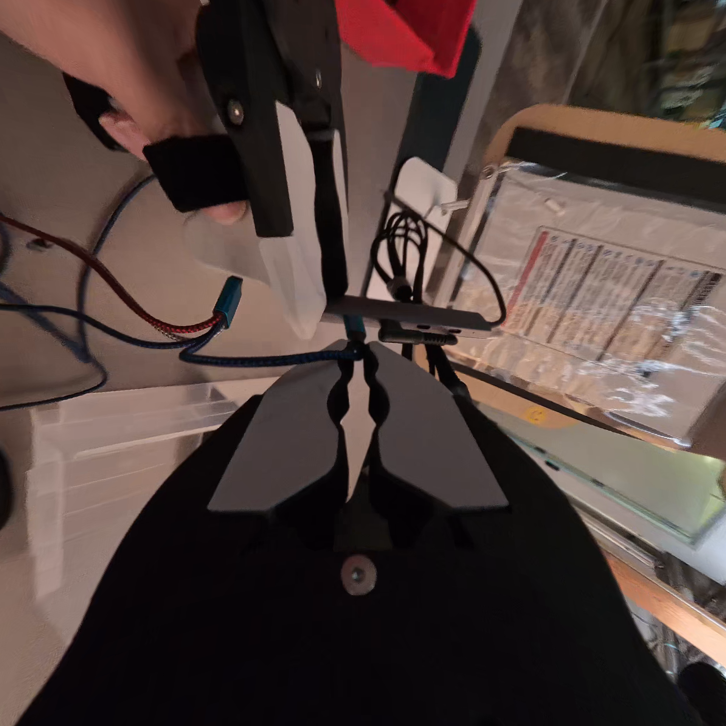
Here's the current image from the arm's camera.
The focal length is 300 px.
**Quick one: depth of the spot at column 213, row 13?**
About 81 millimetres.

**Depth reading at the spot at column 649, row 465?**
I'd say 3194 millimetres.

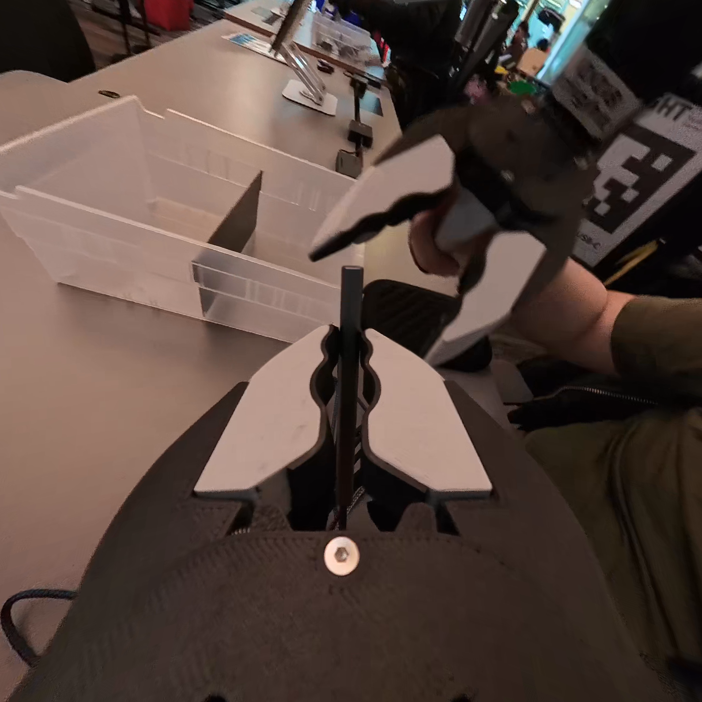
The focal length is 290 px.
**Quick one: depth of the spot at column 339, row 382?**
About 134 millimetres.

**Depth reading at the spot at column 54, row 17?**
I'd say 678 millimetres.

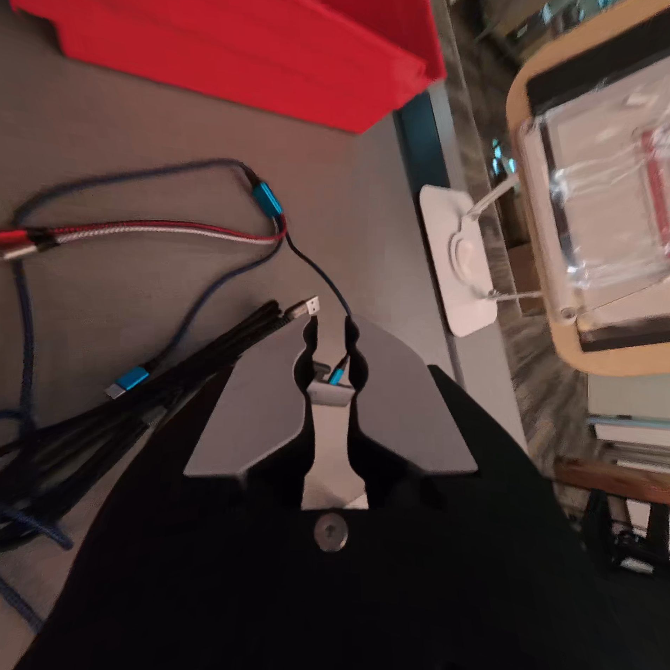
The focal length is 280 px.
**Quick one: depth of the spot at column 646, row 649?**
About 586 millimetres.

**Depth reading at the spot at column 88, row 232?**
I'd say 169 millimetres.

